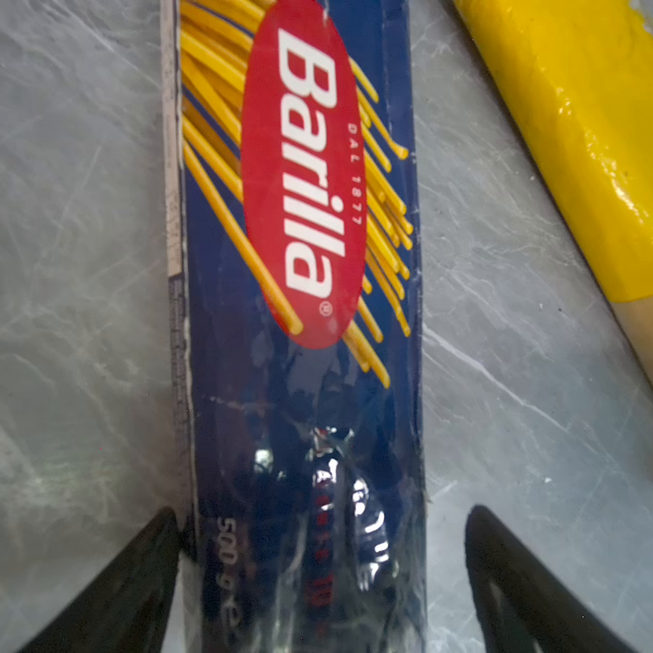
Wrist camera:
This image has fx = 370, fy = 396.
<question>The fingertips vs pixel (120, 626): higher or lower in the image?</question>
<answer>Higher.</answer>
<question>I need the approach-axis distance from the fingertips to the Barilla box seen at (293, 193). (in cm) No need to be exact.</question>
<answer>3 centimetres forward.</answer>
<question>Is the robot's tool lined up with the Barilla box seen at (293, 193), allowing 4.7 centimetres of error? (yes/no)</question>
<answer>no</answer>
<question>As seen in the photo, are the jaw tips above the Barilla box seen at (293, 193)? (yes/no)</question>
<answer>No.</answer>
